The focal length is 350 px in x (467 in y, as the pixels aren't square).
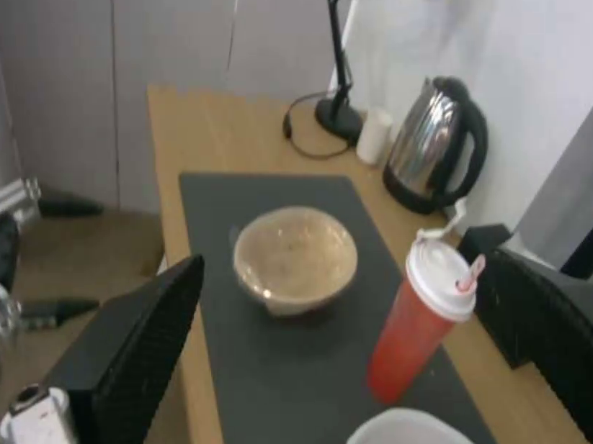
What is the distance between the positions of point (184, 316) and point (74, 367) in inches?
1.39

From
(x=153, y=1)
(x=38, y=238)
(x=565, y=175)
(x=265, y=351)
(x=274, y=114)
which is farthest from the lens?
(x=38, y=238)

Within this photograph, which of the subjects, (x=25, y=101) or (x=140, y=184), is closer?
(x=25, y=101)

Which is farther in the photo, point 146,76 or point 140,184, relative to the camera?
point 140,184

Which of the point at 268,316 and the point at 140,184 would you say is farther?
the point at 140,184

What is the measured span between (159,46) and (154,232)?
70.4cm

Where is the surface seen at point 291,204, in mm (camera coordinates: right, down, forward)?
(-9, -26, 724)

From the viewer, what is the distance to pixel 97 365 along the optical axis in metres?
0.08

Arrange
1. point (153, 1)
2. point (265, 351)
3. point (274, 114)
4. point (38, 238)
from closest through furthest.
point (265, 351) → point (274, 114) → point (153, 1) → point (38, 238)

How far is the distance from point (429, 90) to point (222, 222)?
0.52m

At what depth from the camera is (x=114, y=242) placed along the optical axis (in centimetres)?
164.7

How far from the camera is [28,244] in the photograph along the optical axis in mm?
1498

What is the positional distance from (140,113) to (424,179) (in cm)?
115.8

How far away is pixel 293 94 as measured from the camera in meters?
1.45

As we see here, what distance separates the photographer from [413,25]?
0.99m

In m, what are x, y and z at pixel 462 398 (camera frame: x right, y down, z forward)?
(0.272, 0.218, 0.553)

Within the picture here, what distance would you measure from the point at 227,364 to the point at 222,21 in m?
1.09

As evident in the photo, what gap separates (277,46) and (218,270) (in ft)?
3.17

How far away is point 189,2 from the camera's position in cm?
125.3

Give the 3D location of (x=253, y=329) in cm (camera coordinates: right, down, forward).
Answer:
(-6.1, 11.8, 51.1)

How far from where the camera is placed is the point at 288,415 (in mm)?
451

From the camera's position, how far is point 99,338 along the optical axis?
8.4cm

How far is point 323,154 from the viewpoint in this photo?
89.2cm
